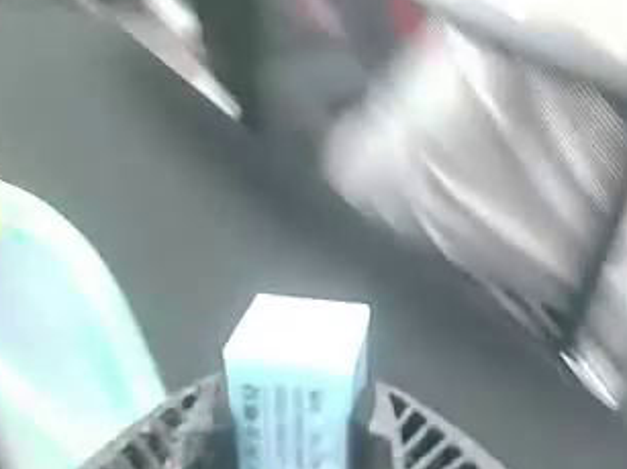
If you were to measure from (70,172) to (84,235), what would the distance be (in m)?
0.065

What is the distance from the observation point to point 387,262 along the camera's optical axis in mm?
605

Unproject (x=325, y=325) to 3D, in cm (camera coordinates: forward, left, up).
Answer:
(12.4, -0.2, -1.2)

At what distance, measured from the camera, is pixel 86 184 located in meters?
0.600

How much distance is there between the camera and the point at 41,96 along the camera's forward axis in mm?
670

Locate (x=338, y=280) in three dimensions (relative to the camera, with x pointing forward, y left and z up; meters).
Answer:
(0.579, -0.015, -0.029)

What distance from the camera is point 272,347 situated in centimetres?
11.9

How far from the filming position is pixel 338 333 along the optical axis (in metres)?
0.122

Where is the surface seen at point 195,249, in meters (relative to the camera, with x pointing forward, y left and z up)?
(0.572, 0.073, -0.009)

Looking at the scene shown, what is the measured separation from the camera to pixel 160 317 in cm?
51.9

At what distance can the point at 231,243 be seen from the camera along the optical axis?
58.5cm

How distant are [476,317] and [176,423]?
1.579ft

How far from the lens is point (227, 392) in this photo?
0.122 metres

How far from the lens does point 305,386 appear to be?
0.117 m

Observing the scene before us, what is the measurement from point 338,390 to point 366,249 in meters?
0.495
